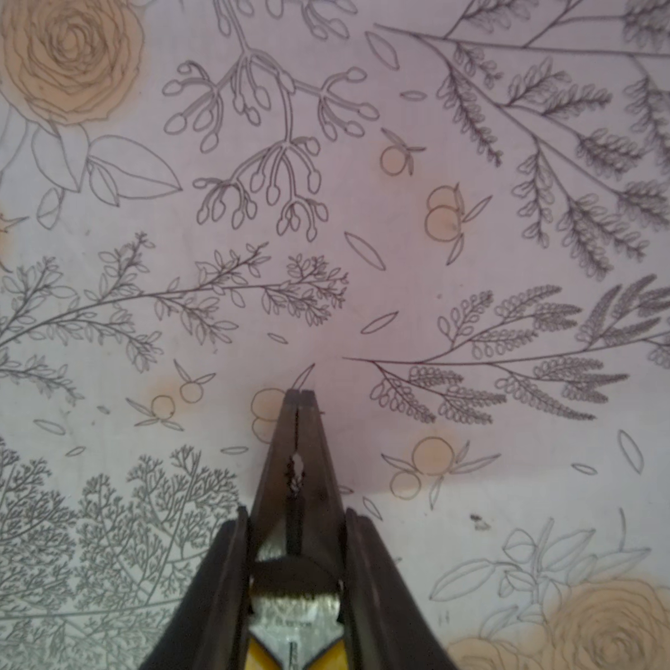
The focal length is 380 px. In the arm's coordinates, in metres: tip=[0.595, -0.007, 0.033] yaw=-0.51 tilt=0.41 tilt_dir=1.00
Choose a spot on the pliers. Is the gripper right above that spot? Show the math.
Pliers: at (257, 617)
Going straight down, the gripper lands at: (293, 513)
Error right in the picture ≈ -0.009 m
Error up in the picture ≈ -0.009 m
Picture right, in the arm's axes = (cos(yaw), sin(yaw)) = (cos(-0.51), sin(-0.51)) = (0.873, -0.488)
Picture up, in the arm's axes = (-sin(yaw), cos(yaw)) = (0.488, 0.873)
Move = error right × picture right + error up × picture up = -0.009 × (0.873, -0.488) + (-0.009) × (0.488, 0.873) = (-0.012, -0.003) m
New position = tip + move = (0.595, -0.007) + (-0.012, -0.003) = (0.583, -0.010) m
Distance to move = √((-0.012)² + (-0.003)²) = 0.012 m
Lined up (within 0.02 m)? 0.012 < 0.02, so yes
